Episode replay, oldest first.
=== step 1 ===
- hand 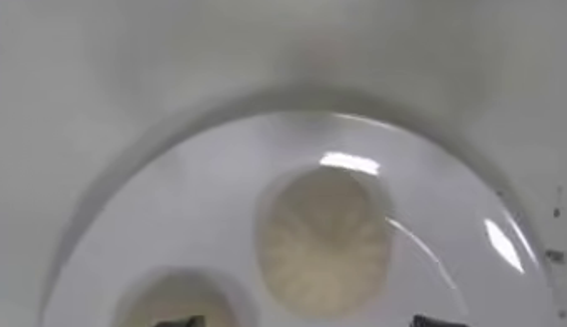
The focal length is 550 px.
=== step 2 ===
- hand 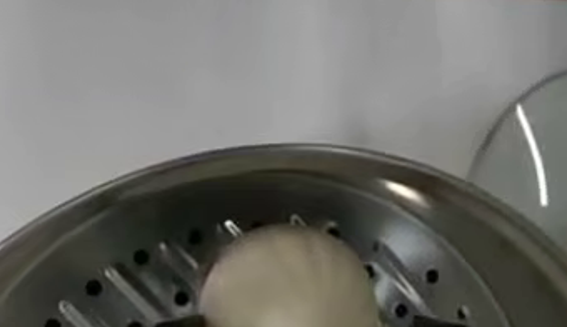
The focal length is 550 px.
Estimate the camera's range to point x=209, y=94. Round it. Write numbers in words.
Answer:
thirty-nine centimetres
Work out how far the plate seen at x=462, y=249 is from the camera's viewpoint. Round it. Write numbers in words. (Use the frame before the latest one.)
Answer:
thirty-two centimetres
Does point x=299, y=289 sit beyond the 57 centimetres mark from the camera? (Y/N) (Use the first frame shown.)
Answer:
N
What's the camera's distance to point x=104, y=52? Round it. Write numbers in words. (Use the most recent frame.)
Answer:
thirty-seven centimetres
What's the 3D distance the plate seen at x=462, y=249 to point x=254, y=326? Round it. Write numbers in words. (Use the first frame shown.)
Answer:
thirteen centimetres
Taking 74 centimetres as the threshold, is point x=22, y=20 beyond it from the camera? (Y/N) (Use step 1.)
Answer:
N
